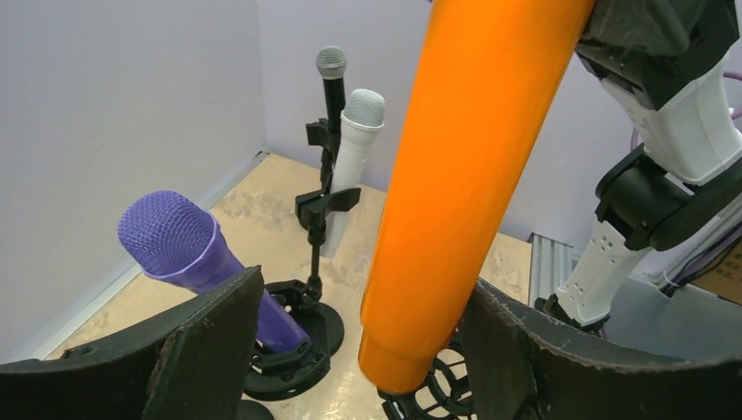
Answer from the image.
If the camera were centred on the purple microphone near (171, 236) and should pan to centre the orange microphone near (500, 43), which pan direction would be an error, left or right?
Left
If a reach ended at the orange microphone near (500, 43) instead of the purple microphone near (171, 236), which way must the arm go to fix it, right or left?
Left
Suppose a depth sensor's output is colored so far things are bright and near things are dark. Which of the purple microphone near (171, 236) or the orange microphone near (500, 43) shows up darker?
The orange microphone
